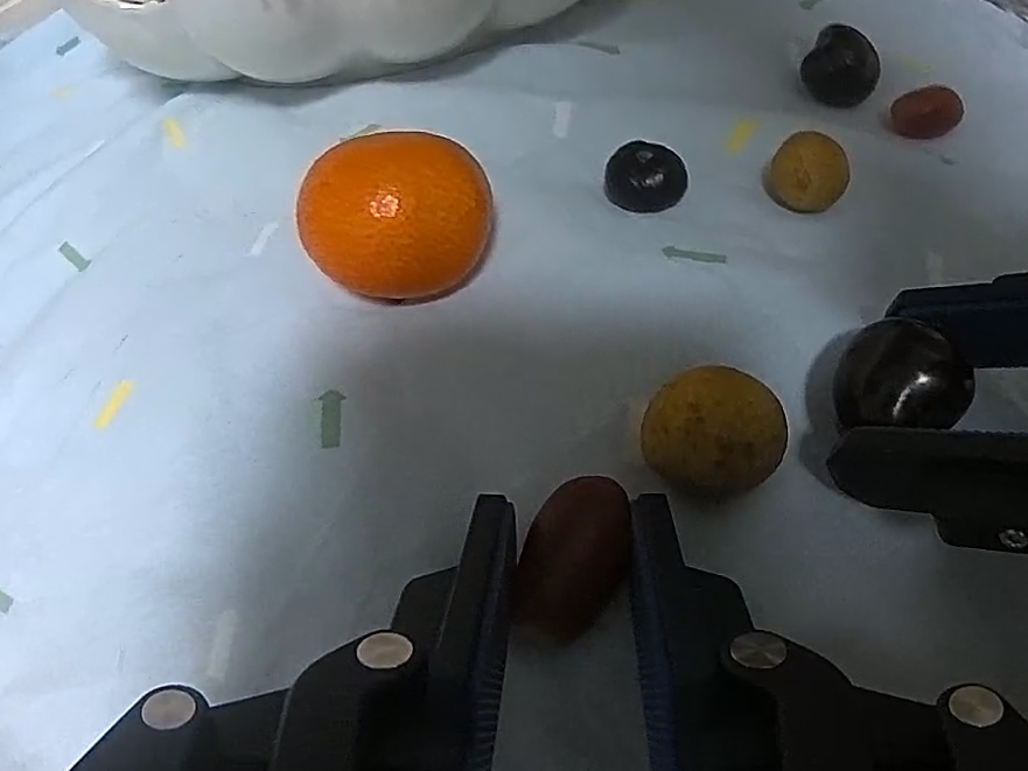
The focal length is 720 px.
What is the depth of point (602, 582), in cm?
11.4
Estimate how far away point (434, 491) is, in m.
0.136
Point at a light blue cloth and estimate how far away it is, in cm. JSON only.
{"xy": [49, 479], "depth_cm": 13.7}
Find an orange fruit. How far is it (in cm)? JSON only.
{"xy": [392, 207], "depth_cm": 15.0}
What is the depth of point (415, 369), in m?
0.156
